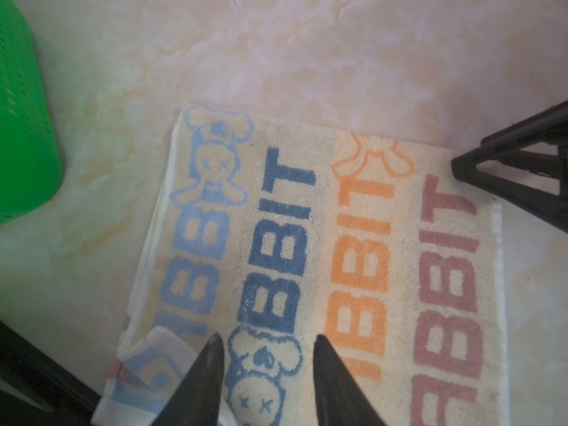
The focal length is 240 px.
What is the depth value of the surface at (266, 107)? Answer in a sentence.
In camera coordinates, the surface at (266, 107) has a depth of 212 millimetres.
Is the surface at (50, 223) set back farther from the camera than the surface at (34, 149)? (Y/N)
Y
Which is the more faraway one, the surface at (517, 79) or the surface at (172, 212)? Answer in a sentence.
Between the surface at (172, 212) and the surface at (517, 79), the one that lies farther from the camera is the surface at (517, 79).
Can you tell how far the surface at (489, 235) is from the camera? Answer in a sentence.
From the lens, the surface at (489, 235) is about 197 millimetres away.
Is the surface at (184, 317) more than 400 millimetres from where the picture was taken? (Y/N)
N
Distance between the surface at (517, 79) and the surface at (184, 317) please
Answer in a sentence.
The straight-line distance between the surface at (517, 79) and the surface at (184, 317) is 338 millimetres.
